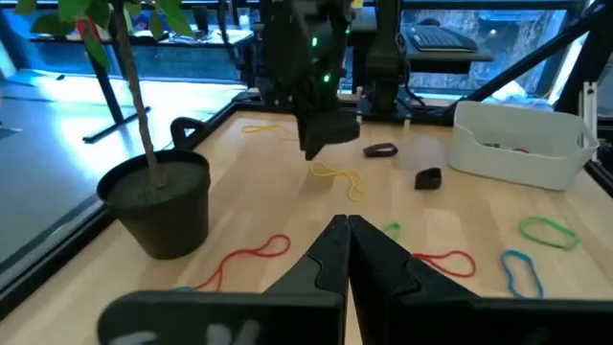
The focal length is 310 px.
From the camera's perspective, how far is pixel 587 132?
48.8cm

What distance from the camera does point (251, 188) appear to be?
500mm

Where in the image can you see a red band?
(251, 253)

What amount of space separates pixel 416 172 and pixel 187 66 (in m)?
3.756

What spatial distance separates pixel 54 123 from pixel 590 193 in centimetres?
377.1

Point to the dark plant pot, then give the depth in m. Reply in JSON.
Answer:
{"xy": [161, 202], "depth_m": 0.313}

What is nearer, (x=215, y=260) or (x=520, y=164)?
(x=215, y=260)

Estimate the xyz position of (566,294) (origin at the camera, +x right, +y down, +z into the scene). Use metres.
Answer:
(0.275, 0.127, 0.329)

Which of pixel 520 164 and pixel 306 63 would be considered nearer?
pixel 306 63

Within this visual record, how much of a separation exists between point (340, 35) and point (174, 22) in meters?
0.184

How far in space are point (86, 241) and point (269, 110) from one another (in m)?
0.490

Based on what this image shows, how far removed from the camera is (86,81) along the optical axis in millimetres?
3895

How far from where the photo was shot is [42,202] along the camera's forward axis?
74.37 inches

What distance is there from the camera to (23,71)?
3.951 metres

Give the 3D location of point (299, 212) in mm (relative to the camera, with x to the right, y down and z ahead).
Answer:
(-15, 53, 450)

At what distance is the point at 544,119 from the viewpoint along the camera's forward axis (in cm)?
54.8

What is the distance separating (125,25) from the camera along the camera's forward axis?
273 millimetres

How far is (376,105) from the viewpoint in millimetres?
708

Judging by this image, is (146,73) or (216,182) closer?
(216,182)
